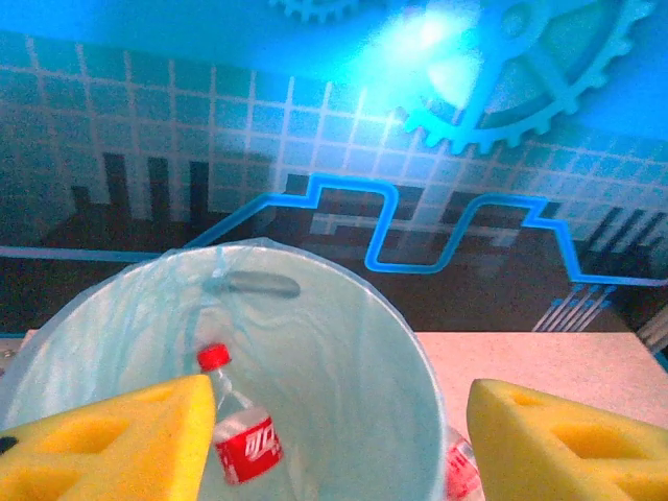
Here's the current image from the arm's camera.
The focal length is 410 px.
To move the red cap at x=214, y=355 closer to the middle of the picture, which way would it have to go, right or left?
Answer:
Right.
To approach the pink-labelled bottle at x=248, y=451 from its side facing away from the gripper, should you come in from the right or left, in the camera's view?
Answer:
Left.
Plotting raw top-origin pixel (x, y) centers on a standard y-up chart, which point sits nearer the chart's bottom, the red cap at x=214, y=355 or the pink-labelled bottle at x=248, y=451?
Answer:
The red cap.
Which is nearer to bumping into the bottom border of the picture: the red cap at x=214, y=355 or the pink-labelled bottle at x=248, y=451?
Answer:
The pink-labelled bottle.
